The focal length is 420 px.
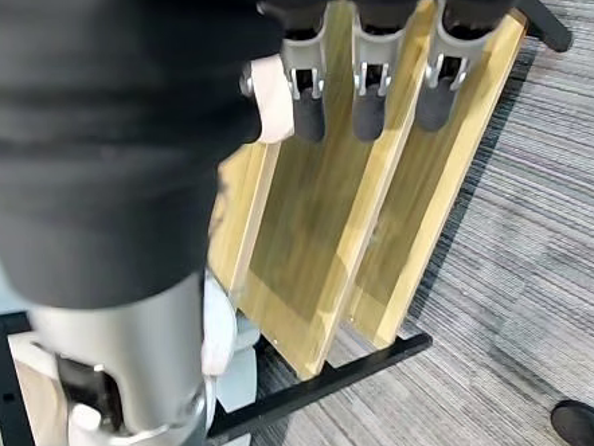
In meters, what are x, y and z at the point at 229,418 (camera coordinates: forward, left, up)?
(0.485, 0.078, -0.223)

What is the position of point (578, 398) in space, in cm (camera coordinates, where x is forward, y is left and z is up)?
(60.9, -39.6, -24.7)

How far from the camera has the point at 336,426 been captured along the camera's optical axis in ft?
3.103

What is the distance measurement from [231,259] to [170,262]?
0.383 m

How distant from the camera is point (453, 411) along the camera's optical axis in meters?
0.745

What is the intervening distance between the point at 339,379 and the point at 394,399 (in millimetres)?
285

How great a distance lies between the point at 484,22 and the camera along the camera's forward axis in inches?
4.01

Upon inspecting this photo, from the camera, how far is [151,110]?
0.159ft

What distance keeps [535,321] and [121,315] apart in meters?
0.714

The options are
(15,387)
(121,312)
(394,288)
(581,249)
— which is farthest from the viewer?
(394,288)

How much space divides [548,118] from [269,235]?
1.451 ft

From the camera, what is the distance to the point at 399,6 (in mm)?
111

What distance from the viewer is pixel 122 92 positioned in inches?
1.81

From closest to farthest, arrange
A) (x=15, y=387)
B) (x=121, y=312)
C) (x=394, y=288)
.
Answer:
(x=121, y=312)
(x=15, y=387)
(x=394, y=288)

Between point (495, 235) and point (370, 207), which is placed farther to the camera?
point (495, 235)

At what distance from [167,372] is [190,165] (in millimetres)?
37

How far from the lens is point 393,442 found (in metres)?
0.836

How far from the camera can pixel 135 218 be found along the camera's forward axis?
0.176 ft

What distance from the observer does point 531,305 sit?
650 millimetres

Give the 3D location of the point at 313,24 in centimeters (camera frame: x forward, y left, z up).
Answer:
(12.1, -0.5, 5.6)

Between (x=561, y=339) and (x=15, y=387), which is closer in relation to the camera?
(x=15, y=387)

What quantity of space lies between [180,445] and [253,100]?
0.221 ft

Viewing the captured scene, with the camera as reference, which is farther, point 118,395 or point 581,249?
point 581,249
